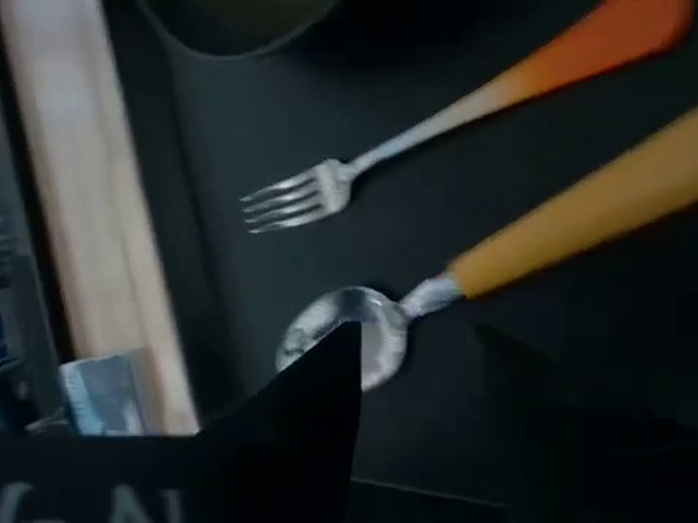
Give the 3D distance separating the spot at pixel (359, 193) and the spot at pixel (455, 102).

My estimate is 6.1 cm.

What depth would a depth sensor at the camera report for the spot at pixel (455, 102)?

Approximately 17.4 cm.

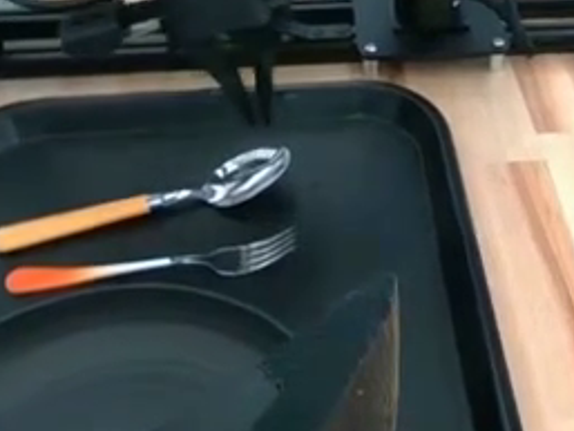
Give the 3D distance separating the spot at pixel (99, 148) and the spot at pixel (351, 90).

My estimate is 19.0 cm.

What depth would a depth sensor at the camera report for the spot at pixel (351, 90)?

Approximately 56.3 cm.

